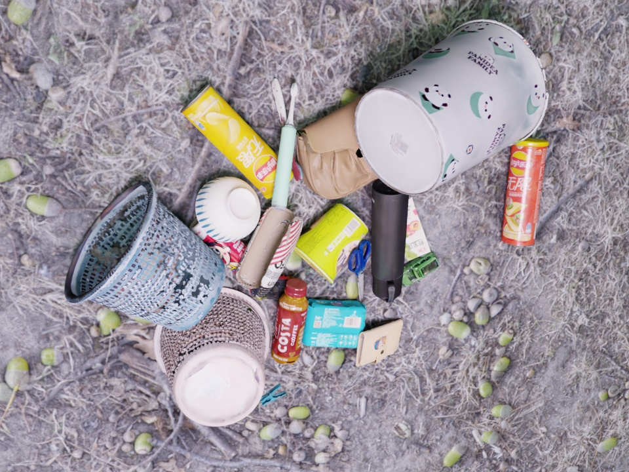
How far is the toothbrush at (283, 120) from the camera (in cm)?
106.3
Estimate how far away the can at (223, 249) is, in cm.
110.0
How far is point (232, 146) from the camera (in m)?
1.010
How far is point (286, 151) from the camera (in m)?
1.024
